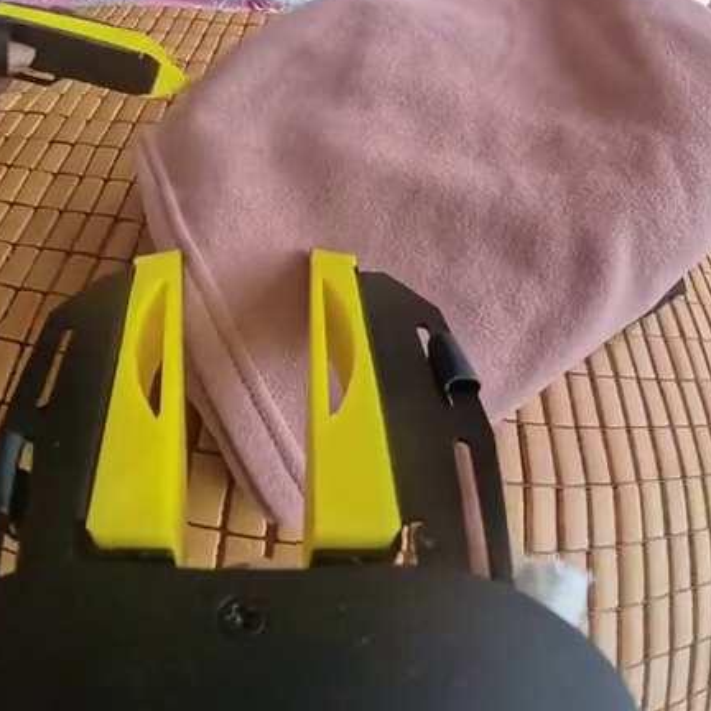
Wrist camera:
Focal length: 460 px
depth of the surface at <650, 357>: 33.5 centimeters
depth of the surface at <618, 542>: 26.2 centimeters
depth of the surface at <290, 645>: 4.9 centimeters
